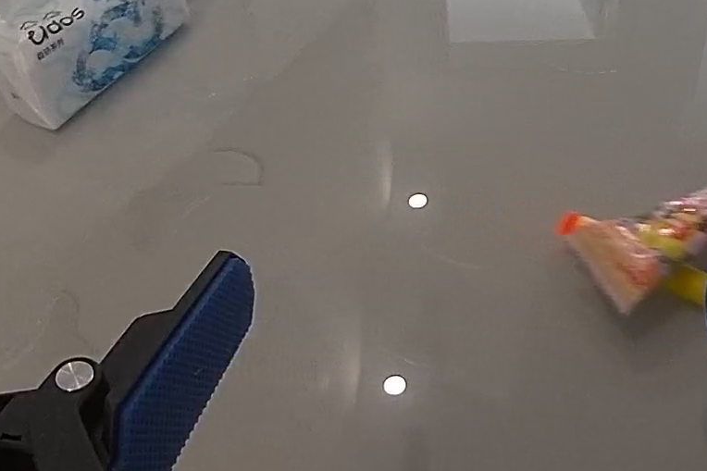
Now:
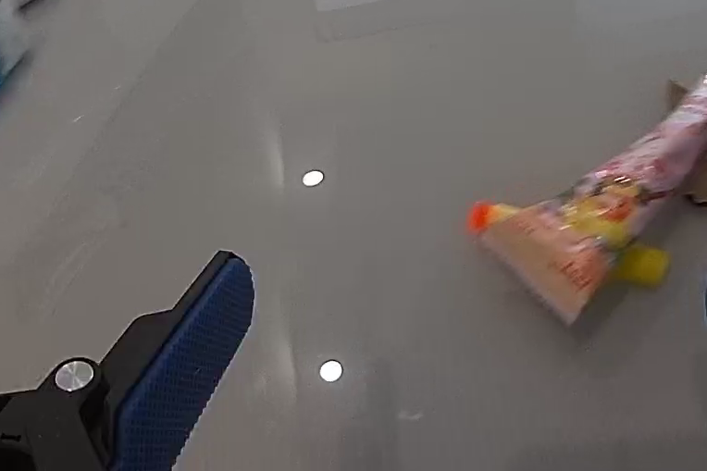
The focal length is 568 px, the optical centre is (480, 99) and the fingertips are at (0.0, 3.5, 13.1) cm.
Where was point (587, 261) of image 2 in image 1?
[647, 266]
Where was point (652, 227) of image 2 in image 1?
out of view
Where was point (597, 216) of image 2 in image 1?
[663, 234]
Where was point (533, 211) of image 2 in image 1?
[612, 223]
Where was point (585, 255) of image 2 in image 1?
[646, 262]
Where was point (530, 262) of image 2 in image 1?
[602, 261]
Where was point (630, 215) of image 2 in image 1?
[690, 237]
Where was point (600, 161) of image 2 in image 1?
[677, 196]
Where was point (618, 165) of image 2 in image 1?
[690, 198]
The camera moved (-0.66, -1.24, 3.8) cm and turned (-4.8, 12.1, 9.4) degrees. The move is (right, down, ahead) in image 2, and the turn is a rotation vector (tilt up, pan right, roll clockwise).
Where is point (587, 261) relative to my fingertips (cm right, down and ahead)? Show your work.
Same point in image 1: (647, 266)
Lens distortion: significant, but it mostly cancels in the depth
Corrected for the turn = (647, 266) rotated by (4.8, -12.1, -9.4) degrees = (541, 192)
Parallax in y = 192 − 261 = -69 px
Pixels from centre = 192 − 99 = 93 px
Depth = (focal length × move down − pixels from centre × move ahead) / parallax = (568 × (-1.24) − 93 × 3.8) / (-69) = (-704.32 − 353.4) / (-69) = -1057.72 / (-69) = 15.3 cm
Right of the camera ≈ 3.0 cm
Down from the camera ≈ 4.6 cm
From the fingertips = (right, down, depth) − fingertips = (3.0, 4.6, 15.3) − (0.0, 3.5, 13.1) = (3.0, 1.1, 2.2) cm
Would closing now pinch that exact spot? no
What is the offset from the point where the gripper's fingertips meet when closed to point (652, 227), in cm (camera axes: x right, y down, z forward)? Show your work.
Same point in image 1: out of view, so can't triangulate
Depth ≈ 20.6 cm
Right of the camera ≈ 6.6 cm
Down from the camera ≈ 4.9 cm
From the fingertips = (right, down, depth) − fingertips = (6.6, 4.9, 20.6) − (0.0, 3.5, 13.1) = (6.6, 1.4, 7.5) cm
Would closing now pinch that exact spot? no
